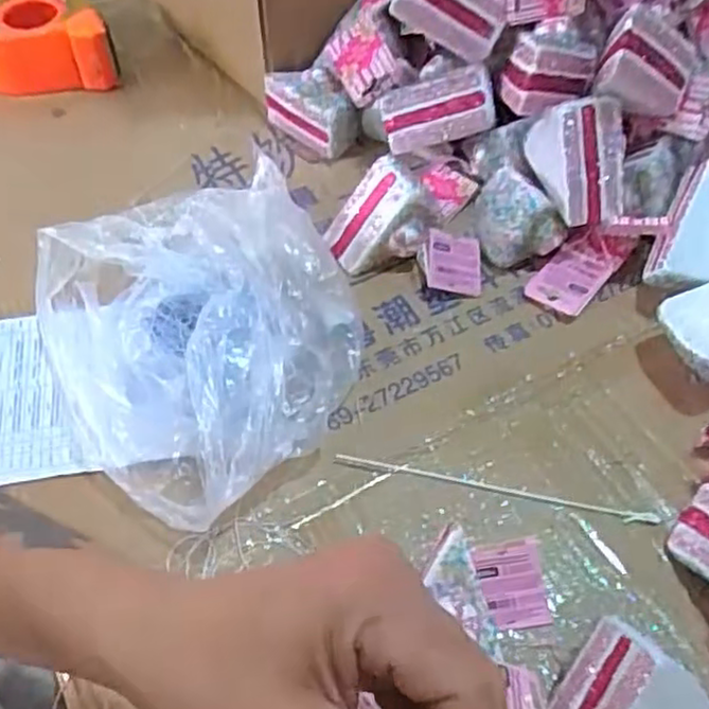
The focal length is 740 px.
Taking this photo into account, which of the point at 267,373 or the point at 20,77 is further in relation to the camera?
the point at 20,77

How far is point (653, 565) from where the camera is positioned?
0.46 meters

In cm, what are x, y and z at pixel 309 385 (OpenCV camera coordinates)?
(-3.1, 2.2, 50.7)

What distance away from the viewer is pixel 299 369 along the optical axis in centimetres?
50.9

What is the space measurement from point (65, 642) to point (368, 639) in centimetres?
11.4

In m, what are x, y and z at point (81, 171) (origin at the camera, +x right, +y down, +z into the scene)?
(-0.286, -0.190, 0.778)

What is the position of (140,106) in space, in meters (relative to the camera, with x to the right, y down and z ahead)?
(-0.214, -0.246, 0.752)

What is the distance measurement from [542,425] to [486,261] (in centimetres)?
15.8

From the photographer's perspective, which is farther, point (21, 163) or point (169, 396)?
point (21, 163)

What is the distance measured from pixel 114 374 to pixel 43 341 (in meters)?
0.08

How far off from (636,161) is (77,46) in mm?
517

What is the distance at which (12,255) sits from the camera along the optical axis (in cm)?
86.1

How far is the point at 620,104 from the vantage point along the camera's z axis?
0.58 metres

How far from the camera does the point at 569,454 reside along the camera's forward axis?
0.51 metres

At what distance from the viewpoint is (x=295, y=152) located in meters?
0.70

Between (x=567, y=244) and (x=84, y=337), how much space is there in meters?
0.38

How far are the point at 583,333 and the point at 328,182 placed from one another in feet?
0.88

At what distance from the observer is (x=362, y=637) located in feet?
0.70

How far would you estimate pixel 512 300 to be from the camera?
597 millimetres

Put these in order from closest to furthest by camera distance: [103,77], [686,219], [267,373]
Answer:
[267,373], [686,219], [103,77]

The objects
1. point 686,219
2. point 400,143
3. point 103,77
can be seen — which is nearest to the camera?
point 686,219

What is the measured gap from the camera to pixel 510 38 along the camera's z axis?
630mm

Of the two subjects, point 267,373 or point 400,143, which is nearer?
point 267,373
